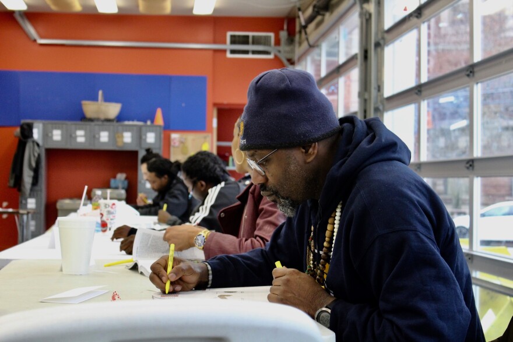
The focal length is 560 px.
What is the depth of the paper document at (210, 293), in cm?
162.0
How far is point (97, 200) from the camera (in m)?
4.414
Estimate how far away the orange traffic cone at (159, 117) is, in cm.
950.8
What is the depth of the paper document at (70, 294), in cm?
153.0
